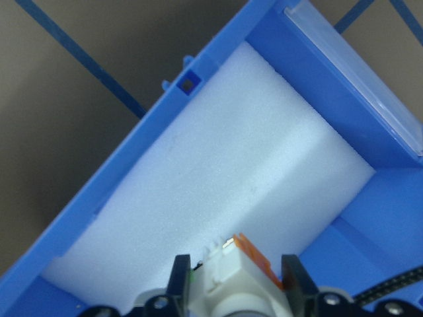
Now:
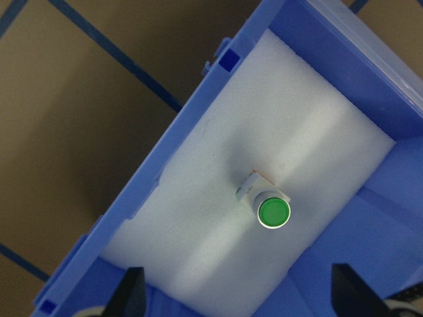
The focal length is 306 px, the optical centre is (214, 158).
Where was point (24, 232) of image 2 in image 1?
out of view
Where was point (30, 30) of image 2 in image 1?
out of view
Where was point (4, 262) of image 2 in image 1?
out of view
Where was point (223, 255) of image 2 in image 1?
hidden
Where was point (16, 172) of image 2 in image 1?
out of view
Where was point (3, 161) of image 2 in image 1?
out of view
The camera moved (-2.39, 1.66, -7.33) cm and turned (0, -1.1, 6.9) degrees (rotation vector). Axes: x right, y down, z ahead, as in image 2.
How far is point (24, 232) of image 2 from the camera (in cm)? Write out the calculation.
Same point in image 1: out of view, so can't triangulate
Estimated depth ≈ 31.5 cm
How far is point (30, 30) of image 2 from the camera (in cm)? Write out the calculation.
Same point in image 1: out of view, so can't triangulate
Estimated depth ≈ 27.3 cm
